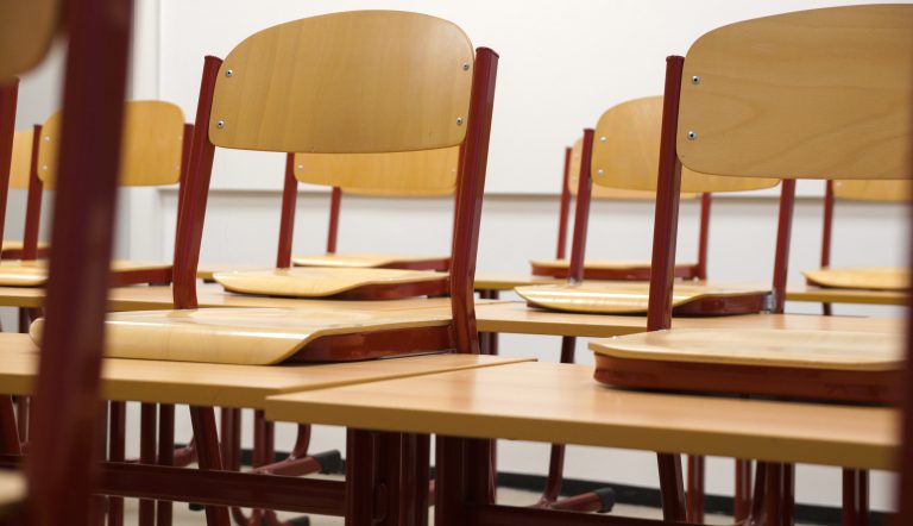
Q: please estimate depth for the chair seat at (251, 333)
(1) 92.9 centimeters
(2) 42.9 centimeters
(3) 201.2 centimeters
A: (3) 201.2 centimeters
